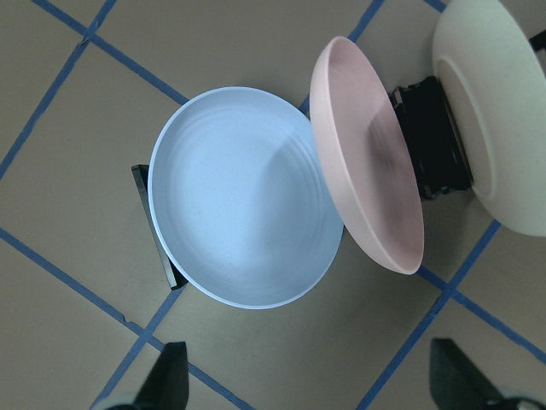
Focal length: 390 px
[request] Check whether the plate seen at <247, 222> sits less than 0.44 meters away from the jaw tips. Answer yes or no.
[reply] Yes.
